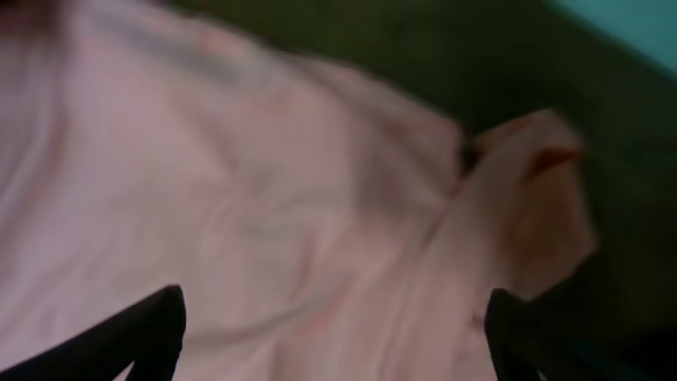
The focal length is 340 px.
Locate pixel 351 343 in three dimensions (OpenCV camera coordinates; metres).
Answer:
(0.013, 0.119, 0.264)

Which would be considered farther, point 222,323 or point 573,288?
point 573,288

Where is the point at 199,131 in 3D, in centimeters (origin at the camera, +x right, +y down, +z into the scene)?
(-10.9, -4.6, 27.5)

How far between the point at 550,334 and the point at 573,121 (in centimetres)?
31.0

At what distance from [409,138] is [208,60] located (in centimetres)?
18.0

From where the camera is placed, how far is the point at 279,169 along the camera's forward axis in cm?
27.7

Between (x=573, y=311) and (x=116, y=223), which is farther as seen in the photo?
(x=573, y=311)

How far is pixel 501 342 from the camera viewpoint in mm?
87

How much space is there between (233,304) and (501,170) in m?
0.247

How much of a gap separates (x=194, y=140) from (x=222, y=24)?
10.3 centimetres

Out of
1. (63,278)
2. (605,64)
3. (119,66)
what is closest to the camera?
(63,278)

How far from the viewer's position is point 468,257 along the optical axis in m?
0.282

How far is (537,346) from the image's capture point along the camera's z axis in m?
0.072

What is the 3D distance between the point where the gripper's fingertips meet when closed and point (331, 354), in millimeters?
190

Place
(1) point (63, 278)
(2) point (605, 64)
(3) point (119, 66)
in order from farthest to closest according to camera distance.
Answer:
(2) point (605, 64), (3) point (119, 66), (1) point (63, 278)

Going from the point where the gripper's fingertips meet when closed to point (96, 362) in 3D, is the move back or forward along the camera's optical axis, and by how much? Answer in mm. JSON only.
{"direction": "back", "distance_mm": 33}

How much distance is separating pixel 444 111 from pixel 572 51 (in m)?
0.143

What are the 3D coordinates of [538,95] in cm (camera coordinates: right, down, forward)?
(18.5, -8.4, 30.9)

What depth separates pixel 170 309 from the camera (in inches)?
3.46

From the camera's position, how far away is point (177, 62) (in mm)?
280

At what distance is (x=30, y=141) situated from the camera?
10.25 inches

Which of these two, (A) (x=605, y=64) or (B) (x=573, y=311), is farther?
(A) (x=605, y=64)

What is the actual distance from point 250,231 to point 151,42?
0.176m

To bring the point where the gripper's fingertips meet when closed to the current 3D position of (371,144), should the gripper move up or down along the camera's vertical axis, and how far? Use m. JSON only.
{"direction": "up", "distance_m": 0.072}

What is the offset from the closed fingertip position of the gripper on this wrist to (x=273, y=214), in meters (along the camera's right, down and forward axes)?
(-0.049, -0.015, 0.177)

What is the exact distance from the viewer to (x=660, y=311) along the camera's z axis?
29.1 cm

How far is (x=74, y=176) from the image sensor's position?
26.0 centimetres
